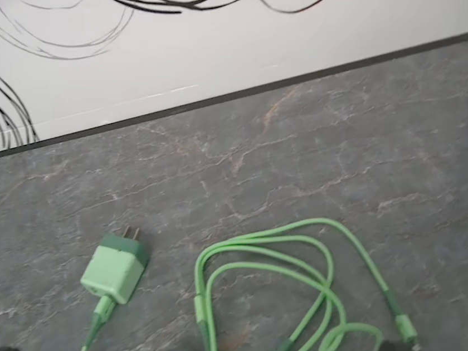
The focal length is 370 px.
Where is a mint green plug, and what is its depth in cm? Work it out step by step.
Location: (112, 273)
Edge pixels: (93, 254), (139, 277)
Size in pixels = √((139 - 93)² + (277 - 254)²) = 51 px
Physical size ≈ 4.5 cm
Distance from the camera = focal length · physical size / size in pixels = 370 · 4.5 / 51 = 32.6 cm
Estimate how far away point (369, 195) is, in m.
0.318
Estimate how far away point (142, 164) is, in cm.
43.2
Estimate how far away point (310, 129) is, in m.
0.390
